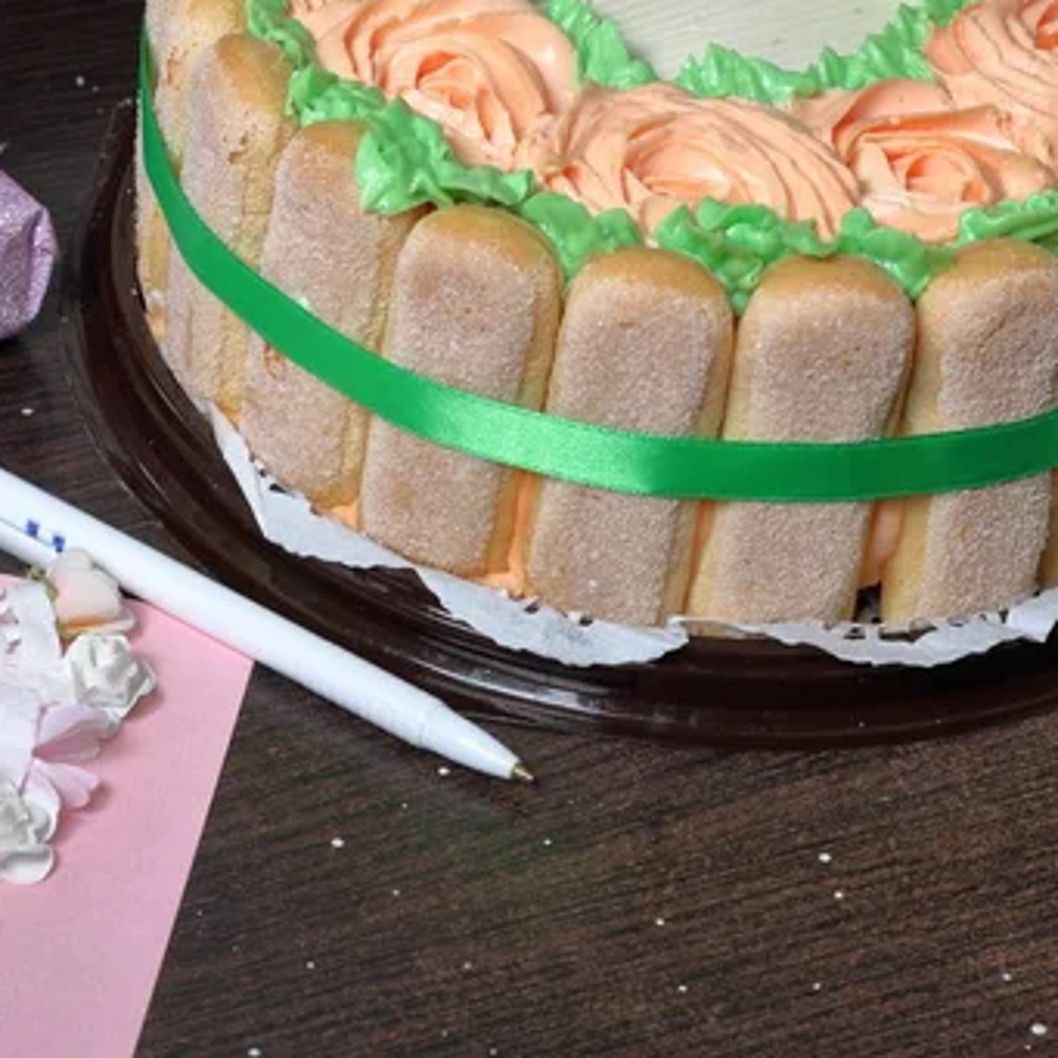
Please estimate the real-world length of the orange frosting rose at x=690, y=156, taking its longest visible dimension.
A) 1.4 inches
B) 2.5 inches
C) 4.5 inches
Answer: B)
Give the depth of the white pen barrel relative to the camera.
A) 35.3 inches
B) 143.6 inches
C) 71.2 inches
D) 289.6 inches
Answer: A)
